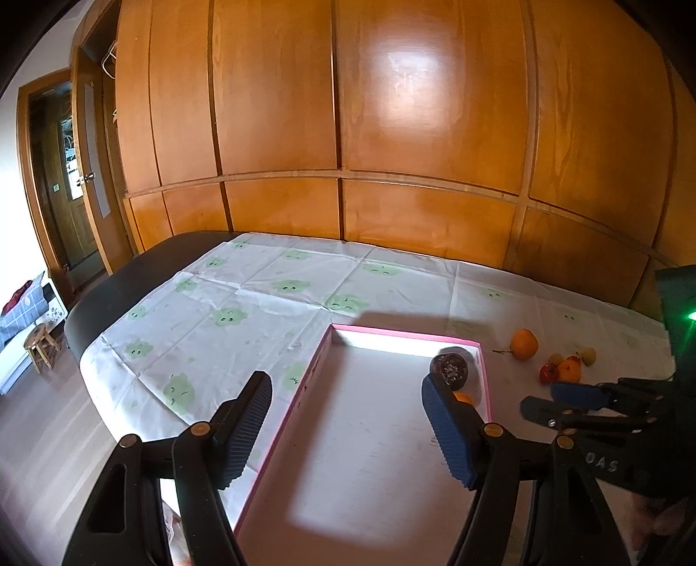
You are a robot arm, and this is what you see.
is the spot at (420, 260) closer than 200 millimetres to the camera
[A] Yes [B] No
B
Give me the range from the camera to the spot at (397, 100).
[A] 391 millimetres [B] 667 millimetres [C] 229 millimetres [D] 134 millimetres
A
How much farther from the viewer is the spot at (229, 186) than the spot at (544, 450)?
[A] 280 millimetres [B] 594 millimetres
B
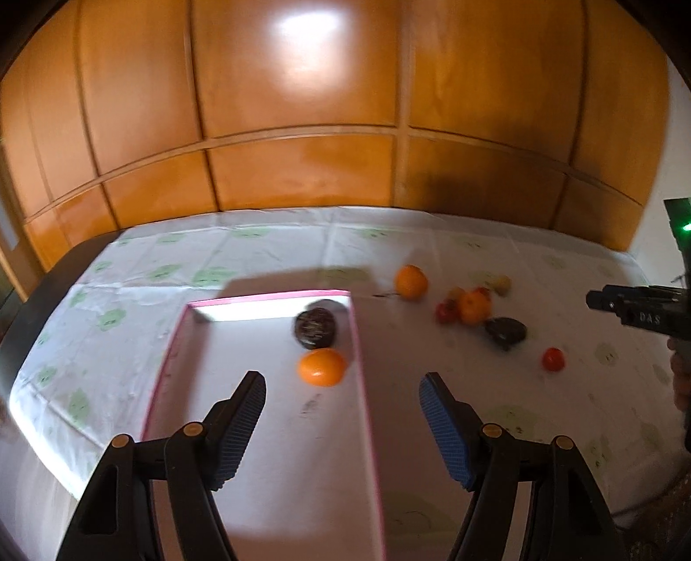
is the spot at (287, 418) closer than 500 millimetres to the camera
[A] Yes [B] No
A
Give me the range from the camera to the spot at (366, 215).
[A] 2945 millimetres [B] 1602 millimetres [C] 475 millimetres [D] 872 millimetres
C
